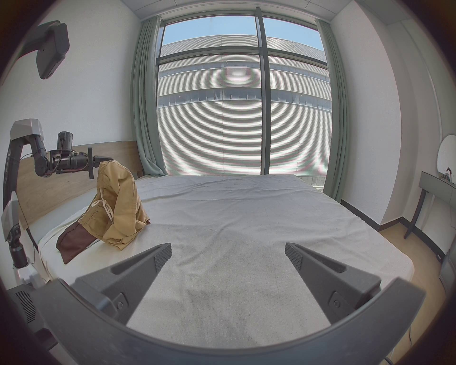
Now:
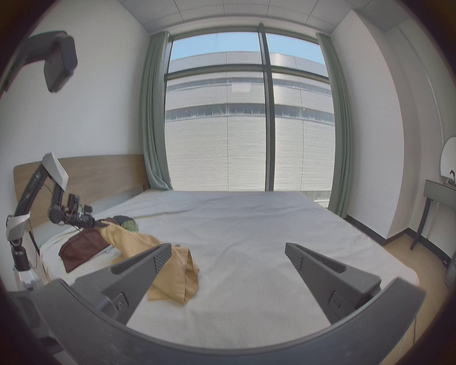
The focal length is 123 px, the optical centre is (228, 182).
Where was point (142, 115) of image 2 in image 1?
[135, 101]
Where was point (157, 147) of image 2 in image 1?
[151, 133]
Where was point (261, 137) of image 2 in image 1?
[257, 122]
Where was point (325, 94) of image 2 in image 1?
[323, 81]
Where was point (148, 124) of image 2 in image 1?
[141, 110]
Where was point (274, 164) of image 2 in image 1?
[269, 148]
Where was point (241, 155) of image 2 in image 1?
[236, 140]
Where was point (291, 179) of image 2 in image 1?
[287, 164]
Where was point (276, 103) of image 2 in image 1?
[272, 87]
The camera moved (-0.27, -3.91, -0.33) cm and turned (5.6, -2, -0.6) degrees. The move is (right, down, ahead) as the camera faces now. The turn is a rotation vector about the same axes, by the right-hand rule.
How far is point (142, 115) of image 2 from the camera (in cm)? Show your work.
Match in image 1: (135, 101)
Lens distortion: too large to triangulate
Depth by eye ~ 125.0 cm
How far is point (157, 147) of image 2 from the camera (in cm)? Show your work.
Match in image 1: (151, 133)
Lens distortion: too large to triangulate
Depth by eye ~ 136.6 cm
